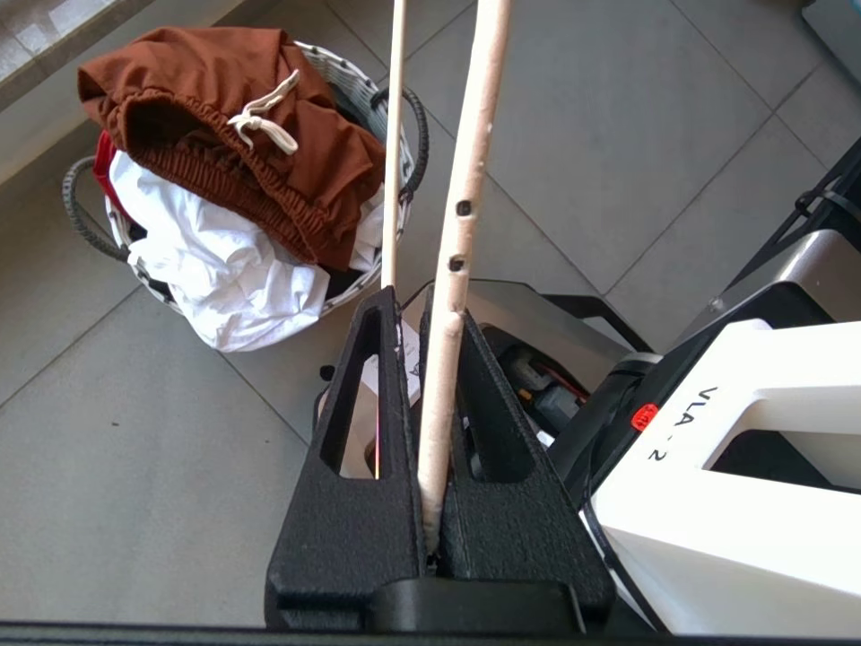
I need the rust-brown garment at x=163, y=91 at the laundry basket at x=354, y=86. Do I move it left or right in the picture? right
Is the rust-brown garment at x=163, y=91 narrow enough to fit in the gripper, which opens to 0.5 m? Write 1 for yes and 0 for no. 1
